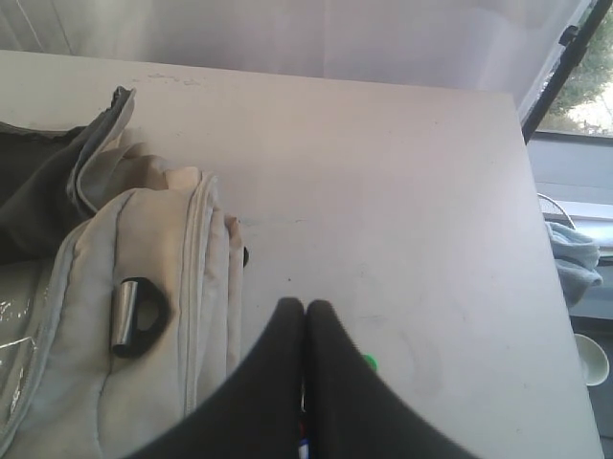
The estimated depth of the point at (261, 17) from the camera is 66.1 centimeters.
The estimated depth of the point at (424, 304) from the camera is 46.2 centimeters.
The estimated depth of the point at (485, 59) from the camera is 70.3 centimeters.
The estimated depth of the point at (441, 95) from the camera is 64.4 centimeters.
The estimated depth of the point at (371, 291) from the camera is 47.0 centimeters.
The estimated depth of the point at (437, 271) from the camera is 48.4 centimeters.
